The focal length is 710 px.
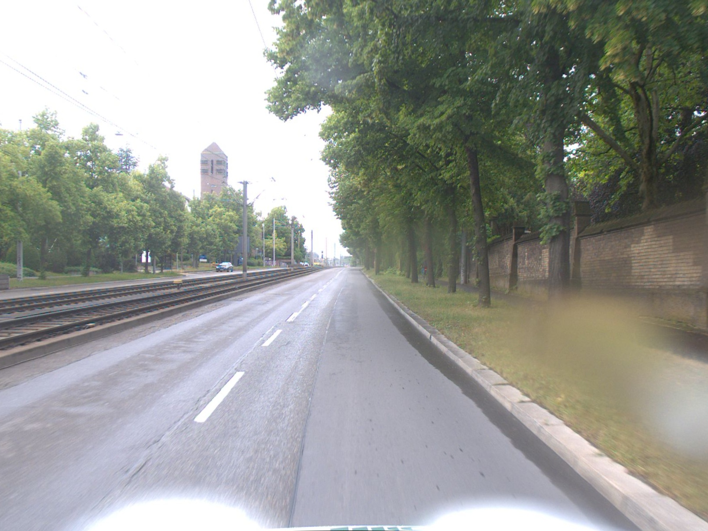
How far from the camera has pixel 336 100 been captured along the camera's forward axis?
19.5 meters

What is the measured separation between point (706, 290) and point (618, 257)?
18.7 ft

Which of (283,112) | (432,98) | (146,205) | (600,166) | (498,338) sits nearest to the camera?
(498,338)

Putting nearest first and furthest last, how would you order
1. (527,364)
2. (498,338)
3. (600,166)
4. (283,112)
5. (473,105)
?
1. (527,364)
2. (498,338)
3. (473,105)
4. (283,112)
5. (600,166)

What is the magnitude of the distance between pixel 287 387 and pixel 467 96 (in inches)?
452

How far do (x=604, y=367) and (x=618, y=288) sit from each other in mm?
12071

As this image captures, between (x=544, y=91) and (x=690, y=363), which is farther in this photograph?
(x=544, y=91)

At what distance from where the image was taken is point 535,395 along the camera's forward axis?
7.58 m

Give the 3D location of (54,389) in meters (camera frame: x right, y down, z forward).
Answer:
(-3.50, 1.38, 8.33)

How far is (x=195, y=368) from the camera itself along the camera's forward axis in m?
10.1

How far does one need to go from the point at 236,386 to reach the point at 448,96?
38.1 ft

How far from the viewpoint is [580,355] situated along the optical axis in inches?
401

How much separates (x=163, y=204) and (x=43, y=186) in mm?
32180

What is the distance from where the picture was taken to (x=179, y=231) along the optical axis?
73.6 metres

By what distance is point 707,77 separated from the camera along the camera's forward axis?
11.9 meters

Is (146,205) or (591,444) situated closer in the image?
(591,444)

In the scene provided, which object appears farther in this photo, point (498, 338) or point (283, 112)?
point (283, 112)

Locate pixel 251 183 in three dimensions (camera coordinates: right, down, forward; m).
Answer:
(-7.92, -6.03, 54.90)

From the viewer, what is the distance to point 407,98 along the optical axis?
20.3 meters

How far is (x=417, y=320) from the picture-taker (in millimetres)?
17604

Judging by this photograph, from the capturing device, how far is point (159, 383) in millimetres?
8830

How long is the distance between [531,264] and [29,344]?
21499 mm

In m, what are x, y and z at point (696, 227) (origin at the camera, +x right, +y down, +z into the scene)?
(7.35, -0.77, 15.40)
